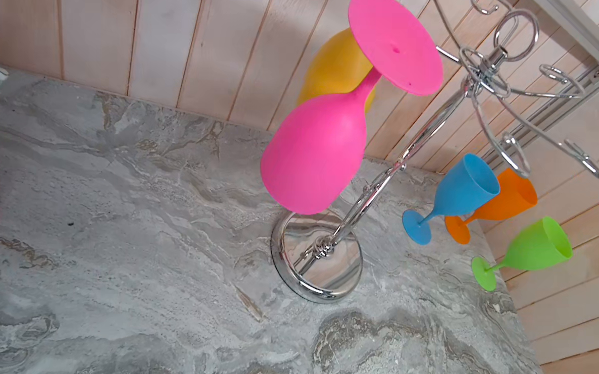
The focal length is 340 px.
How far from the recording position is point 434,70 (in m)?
0.226

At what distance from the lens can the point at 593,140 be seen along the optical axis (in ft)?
2.086

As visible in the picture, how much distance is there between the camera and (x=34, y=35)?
47.4cm

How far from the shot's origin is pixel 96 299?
0.363m

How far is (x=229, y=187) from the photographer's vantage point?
0.507 meters

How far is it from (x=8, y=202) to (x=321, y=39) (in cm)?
41.4

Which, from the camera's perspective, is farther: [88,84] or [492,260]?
[492,260]

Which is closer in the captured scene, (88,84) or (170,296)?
(170,296)

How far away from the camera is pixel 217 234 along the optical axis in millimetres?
458

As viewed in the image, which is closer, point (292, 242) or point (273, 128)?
point (292, 242)

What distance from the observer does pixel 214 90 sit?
0.565m

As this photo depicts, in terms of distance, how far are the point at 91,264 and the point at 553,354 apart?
0.845 meters

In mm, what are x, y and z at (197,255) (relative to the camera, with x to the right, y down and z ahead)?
(-121, 81, 430)

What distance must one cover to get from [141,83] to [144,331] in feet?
1.083

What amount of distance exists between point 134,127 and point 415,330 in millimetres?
491

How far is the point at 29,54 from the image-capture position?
48.8 centimetres

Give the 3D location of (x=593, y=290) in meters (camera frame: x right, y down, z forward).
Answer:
(0.598, 0.195, 0.591)
